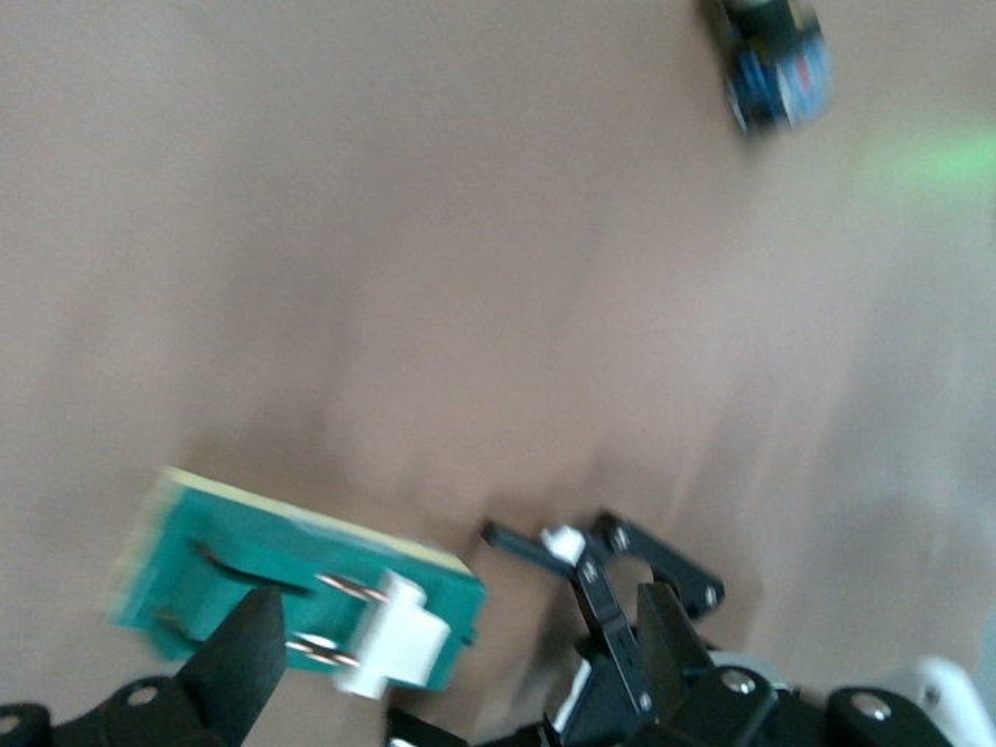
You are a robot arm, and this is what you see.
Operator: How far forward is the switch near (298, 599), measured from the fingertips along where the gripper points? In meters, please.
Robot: Around 0.014 m to go.
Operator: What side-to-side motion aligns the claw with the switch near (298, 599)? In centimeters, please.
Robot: 5.0 cm to the left to line up with the switch near (298, 599).
